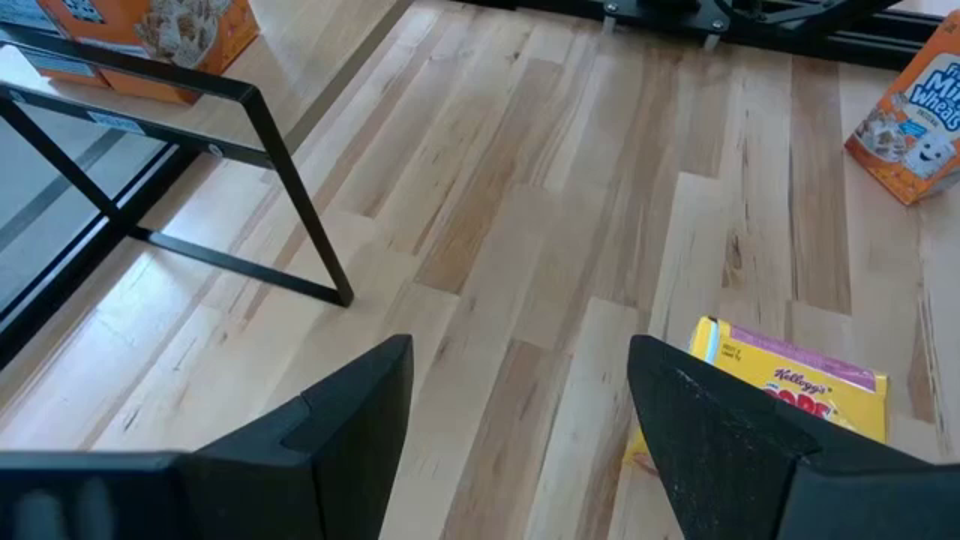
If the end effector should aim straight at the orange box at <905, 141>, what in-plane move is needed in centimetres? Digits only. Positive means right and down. [+31.8, -2.5]
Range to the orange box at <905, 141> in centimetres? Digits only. 37.5
